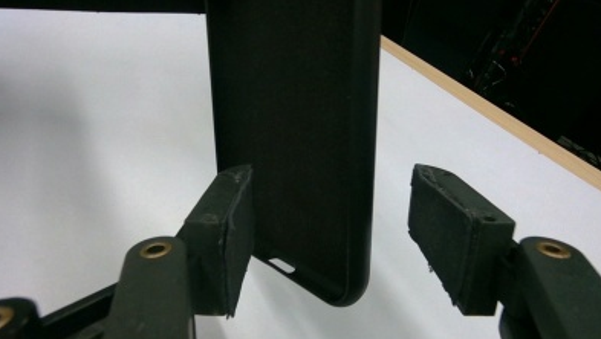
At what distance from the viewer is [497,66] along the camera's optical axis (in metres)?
1.712

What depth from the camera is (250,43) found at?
0.404 ft

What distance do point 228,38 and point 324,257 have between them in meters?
0.091

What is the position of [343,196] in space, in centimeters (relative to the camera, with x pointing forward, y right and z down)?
(10.4, 1.3, 0.8)

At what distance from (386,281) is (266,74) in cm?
14.5

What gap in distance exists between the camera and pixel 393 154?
0.989ft

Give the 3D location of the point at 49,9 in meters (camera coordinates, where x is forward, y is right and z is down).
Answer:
(0.405, -0.305, -0.195)

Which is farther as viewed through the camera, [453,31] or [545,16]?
[545,16]

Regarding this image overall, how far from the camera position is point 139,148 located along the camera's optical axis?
0.250 metres

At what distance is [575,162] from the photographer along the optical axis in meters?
0.393

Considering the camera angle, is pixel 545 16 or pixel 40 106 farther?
pixel 545 16

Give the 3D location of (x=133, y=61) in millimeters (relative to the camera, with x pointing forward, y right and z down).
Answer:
(347, -174, -113)

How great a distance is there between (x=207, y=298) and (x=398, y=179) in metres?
0.229

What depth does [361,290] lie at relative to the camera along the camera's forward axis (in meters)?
0.107

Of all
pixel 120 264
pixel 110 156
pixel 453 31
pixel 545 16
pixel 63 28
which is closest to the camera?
pixel 120 264

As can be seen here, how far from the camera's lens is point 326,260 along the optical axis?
115 mm

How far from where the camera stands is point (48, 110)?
26.5 cm

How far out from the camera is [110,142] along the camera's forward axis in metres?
0.250

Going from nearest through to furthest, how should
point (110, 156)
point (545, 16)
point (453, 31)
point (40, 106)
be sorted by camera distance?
point (110, 156), point (40, 106), point (453, 31), point (545, 16)

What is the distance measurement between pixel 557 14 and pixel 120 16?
1.892 m

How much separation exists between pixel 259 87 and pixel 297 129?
2.4cm

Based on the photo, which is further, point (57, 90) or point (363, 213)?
point (57, 90)

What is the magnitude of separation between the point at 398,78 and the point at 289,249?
36.5cm
